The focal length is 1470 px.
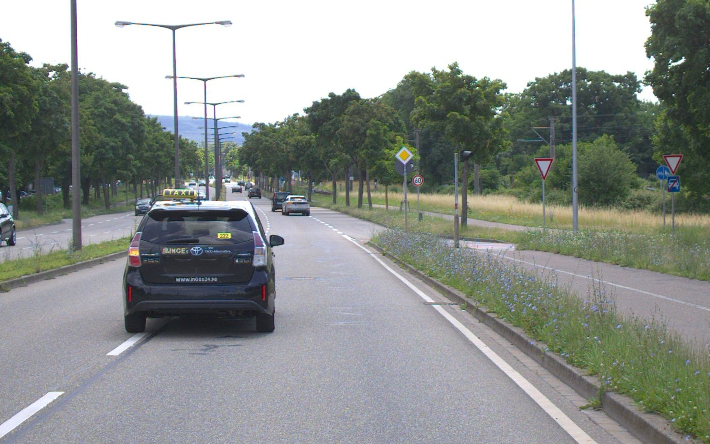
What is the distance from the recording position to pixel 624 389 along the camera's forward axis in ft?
35.9

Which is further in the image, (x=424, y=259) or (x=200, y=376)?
(x=424, y=259)

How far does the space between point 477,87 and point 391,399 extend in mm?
59920

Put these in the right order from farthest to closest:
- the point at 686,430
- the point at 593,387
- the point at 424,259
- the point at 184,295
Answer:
the point at 424,259 → the point at 184,295 → the point at 593,387 → the point at 686,430

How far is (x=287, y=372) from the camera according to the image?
528 inches

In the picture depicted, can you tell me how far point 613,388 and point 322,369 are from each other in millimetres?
3400

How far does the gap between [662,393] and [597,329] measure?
2929 millimetres

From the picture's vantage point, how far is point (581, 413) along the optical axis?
10.9 m

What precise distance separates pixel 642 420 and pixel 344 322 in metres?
9.40

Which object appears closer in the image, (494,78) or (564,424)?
(564,424)

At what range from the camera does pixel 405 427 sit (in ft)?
33.1

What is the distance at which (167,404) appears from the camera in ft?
36.9

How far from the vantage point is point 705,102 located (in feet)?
165

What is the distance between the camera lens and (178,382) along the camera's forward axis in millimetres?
12679

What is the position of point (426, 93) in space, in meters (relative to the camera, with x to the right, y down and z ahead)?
(3.51, -6.28, 72.43)

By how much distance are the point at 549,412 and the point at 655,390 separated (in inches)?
46.9

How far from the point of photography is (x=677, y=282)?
79.1 feet

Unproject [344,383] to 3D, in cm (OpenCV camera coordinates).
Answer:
(-9, 137, 1262)

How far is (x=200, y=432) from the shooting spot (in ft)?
32.4

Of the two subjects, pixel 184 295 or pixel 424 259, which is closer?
pixel 184 295

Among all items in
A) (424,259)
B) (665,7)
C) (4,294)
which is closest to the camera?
(4,294)

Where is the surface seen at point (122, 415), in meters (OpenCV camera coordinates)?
(-1.69, 1.40, 10.69)

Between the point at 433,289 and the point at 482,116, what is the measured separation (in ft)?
152
